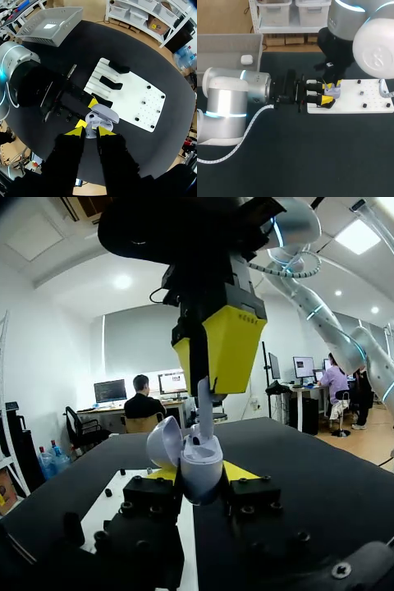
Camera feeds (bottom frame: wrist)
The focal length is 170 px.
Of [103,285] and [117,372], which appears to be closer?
[103,285]

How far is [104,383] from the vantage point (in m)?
2.652

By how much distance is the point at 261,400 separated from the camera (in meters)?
2.953

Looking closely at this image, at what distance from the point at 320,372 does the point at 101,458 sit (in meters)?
3.180

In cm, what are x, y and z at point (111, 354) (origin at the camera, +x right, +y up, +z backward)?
(-154.8, 71.4, -283.1)

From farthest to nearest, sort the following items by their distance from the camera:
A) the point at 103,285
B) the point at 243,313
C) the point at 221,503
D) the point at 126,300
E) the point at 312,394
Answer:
the point at 312,394, the point at 126,300, the point at 103,285, the point at 221,503, the point at 243,313

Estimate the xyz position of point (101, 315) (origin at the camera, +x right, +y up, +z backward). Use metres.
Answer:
(-1.854, 1.521, -2.731)

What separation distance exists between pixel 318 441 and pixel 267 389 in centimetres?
192.2

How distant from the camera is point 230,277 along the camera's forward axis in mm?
67

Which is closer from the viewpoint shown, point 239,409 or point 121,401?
point 121,401

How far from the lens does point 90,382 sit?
9.052 ft

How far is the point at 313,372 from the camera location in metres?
2.443

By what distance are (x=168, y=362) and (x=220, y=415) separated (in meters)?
1.444

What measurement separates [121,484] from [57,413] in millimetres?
2341

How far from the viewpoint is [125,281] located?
76.48 inches

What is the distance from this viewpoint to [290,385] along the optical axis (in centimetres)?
230.5

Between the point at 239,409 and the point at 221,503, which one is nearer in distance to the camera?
the point at 221,503

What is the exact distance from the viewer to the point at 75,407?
7.268 ft

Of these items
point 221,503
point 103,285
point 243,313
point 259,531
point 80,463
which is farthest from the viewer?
point 103,285

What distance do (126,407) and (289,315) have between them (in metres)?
3.213

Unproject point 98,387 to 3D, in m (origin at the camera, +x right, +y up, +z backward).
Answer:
(-1.686, 0.112, -2.635)

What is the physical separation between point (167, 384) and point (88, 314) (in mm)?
2080

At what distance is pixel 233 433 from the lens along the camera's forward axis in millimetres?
536
